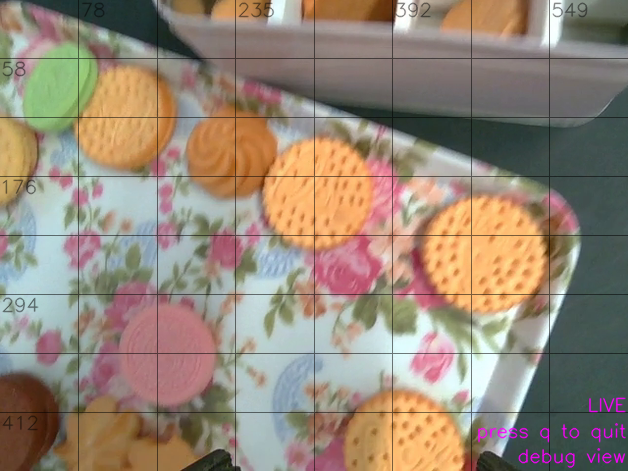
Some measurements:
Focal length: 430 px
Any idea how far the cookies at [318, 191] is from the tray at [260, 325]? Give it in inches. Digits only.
2.5
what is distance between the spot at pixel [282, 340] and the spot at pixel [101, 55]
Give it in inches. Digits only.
6.4
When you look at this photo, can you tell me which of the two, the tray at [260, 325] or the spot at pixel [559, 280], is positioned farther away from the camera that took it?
tray at [260, 325]
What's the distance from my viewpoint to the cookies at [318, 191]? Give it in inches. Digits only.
7.1
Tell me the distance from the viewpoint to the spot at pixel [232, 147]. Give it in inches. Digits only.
7.5
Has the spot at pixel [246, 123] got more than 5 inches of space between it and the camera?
yes
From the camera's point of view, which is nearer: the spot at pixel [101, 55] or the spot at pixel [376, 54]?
spot at pixel [376, 54]
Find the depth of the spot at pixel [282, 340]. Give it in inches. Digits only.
7.5
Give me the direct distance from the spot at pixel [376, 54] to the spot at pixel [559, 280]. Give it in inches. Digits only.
4.2
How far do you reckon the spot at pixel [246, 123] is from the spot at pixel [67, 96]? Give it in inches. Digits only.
3.3
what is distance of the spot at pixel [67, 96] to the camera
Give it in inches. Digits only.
8.1
